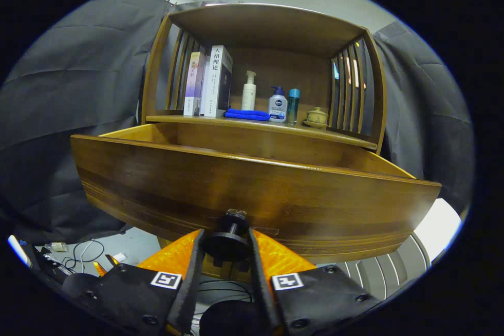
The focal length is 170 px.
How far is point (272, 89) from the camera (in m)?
0.566
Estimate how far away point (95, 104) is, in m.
0.581
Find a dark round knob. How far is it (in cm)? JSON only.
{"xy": [231, 238], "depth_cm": 11.4}
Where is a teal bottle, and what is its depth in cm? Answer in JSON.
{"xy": [293, 105], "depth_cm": 49.0}
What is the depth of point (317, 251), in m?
0.150
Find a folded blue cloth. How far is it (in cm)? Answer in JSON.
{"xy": [247, 114], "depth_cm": 46.9}
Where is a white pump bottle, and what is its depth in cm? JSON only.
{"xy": [249, 92], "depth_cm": 49.7}
